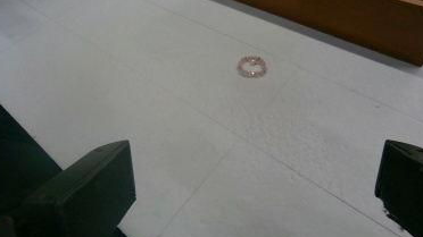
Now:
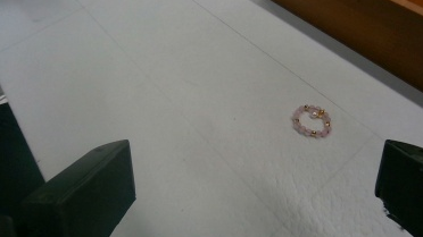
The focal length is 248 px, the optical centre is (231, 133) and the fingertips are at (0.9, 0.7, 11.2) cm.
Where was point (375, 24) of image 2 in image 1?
out of view
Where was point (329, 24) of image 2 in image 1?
out of view
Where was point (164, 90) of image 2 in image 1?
[134, 67]
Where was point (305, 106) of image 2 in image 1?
[245, 57]
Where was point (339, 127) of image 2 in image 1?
[273, 67]
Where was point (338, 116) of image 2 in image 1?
[271, 60]
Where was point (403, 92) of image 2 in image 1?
[316, 37]
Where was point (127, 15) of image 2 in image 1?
[92, 19]
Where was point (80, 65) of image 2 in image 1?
[58, 63]
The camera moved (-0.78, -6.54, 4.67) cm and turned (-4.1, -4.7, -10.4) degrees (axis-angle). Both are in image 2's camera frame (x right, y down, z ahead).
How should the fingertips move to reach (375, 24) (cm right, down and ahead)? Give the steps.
Same point in image 1: out of view, so can't triangulate
Depth ~ 18.0 cm
Right of the camera ~ 10.6 cm
Down from the camera ~ -8.0 cm
From the fingertips = (right, down, depth) - fingertips = (10.6, -8.0, 18.0) - (0.9, 0.7, 11.2) = (9.7, -8.7, 6.8) cm
Between the fingers? no
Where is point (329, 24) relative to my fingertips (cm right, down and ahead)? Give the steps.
Same point in image 1: out of view, so can't triangulate
Depth ~ 21.3 cm
Right of the camera ~ 8.5 cm
Down from the camera ~ -9.5 cm
From the fingertips = (right, down, depth) - fingertips = (8.5, -9.5, 21.3) - (0.9, 0.7, 11.2) = (7.6, -10.2, 10.1) cm
Between the fingers? no
